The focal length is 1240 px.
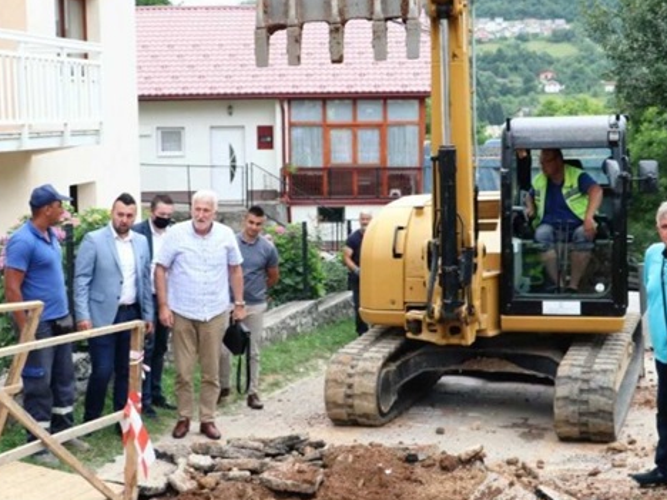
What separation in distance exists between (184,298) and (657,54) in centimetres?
1460

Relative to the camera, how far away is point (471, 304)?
10.4 meters

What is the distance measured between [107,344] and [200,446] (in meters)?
1.13

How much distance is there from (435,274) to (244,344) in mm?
1714

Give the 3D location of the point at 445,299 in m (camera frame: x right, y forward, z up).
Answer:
(0.92, 10.26, -0.41)

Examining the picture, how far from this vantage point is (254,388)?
11.3 metres

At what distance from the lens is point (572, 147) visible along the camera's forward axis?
10646 mm

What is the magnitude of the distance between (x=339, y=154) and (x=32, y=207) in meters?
25.4

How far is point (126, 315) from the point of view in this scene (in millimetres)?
9704

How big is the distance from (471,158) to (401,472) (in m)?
3.11

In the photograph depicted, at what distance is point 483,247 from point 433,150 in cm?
102

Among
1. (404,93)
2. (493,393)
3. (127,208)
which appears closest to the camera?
(127,208)

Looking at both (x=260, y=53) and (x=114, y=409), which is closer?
(x=260, y=53)

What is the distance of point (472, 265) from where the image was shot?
33.8 ft

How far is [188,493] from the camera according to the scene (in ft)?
25.3

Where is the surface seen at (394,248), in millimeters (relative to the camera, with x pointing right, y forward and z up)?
(543, 11146, 13)

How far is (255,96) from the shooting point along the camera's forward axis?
33.2m

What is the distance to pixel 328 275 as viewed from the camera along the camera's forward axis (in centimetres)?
1853

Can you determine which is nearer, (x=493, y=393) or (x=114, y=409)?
(x=114, y=409)

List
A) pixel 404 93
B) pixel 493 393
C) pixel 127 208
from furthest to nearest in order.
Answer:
pixel 404 93 → pixel 493 393 → pixel 127 208

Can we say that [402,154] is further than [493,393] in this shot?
Yes

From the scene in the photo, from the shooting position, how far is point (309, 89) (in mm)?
33105

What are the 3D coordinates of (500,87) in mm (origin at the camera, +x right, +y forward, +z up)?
(9416, 69900, 9136)
